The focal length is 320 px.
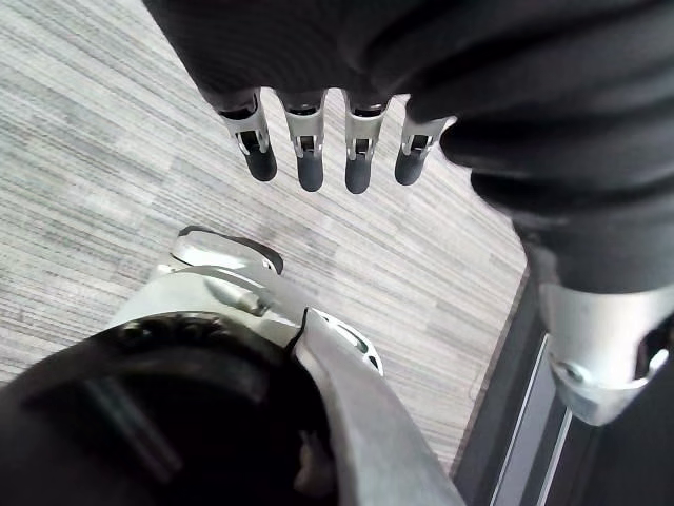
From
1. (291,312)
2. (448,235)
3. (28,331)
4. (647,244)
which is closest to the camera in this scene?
(647,244)

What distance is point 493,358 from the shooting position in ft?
2.86

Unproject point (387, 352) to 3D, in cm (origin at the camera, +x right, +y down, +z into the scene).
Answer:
(9.5, 20.3, 72.6)

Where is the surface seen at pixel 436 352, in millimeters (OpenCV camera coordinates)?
(225, 220, 786)

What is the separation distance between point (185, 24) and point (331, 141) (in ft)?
1.95

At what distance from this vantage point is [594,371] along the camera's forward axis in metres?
0.10

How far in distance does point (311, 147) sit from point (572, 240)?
0.399 ft

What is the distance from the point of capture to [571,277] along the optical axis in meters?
0.08

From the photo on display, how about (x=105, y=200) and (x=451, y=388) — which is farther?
(x=451, y=388)

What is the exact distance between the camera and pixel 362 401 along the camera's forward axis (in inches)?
4.16

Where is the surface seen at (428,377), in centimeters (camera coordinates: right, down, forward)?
(20.2, 28.0, 78.1)

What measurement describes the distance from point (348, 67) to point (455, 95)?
0.03m

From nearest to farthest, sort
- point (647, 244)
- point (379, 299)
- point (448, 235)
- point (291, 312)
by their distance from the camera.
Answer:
point (647, 244), point (291, 312), point (379, 299), point (448, 235)

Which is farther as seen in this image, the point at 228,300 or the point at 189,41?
the point at 228,300

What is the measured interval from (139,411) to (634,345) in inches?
5.51

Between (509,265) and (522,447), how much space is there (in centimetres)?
44.4

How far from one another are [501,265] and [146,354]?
35.42 inches

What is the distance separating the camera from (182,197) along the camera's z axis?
20.69 inches

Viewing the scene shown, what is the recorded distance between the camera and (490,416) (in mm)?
817

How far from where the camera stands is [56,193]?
462 millimetres

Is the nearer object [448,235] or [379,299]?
[379,299]

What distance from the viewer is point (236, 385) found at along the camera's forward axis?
10.9cm

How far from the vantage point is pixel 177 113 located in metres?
0.51
